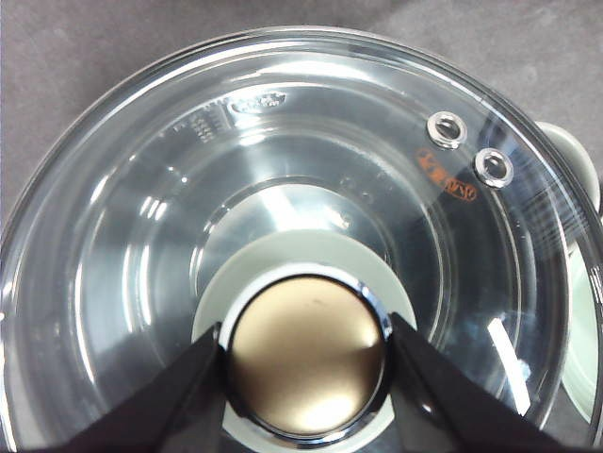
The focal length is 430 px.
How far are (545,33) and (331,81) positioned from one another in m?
0.25

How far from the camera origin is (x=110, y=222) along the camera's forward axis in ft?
0.66

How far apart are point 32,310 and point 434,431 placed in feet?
0.54

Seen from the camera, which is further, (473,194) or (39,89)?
(39,89)

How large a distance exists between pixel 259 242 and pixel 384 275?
0.150 feet

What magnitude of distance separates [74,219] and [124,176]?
28mm

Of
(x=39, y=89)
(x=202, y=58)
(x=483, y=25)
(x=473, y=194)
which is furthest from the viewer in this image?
(x=483, y=25)

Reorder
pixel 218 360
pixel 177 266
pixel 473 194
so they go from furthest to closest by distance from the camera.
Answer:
pixel 177 266, pixel 473 194, pixel 218 360

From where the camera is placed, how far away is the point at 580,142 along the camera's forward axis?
0.34 metres

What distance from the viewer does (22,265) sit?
0.17m

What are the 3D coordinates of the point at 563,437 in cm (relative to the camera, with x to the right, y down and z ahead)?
(19.1, 16.1, 32.7)

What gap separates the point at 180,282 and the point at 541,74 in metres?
0.32

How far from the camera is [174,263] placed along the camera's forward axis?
265mm

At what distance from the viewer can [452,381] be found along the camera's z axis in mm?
90

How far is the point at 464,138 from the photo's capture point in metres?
0.19

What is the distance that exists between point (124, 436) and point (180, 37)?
0.31 m

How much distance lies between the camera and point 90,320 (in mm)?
202

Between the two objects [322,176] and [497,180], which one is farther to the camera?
[322,176]

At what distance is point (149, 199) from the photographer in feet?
0.71

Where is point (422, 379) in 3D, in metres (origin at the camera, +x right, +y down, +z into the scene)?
(0.023, 0.033, 0.091)

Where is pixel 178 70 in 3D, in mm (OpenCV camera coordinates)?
(-56, -64, 177)

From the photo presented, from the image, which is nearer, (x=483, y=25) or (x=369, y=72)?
(x=369, y=72)

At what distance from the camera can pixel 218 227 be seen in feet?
0.91
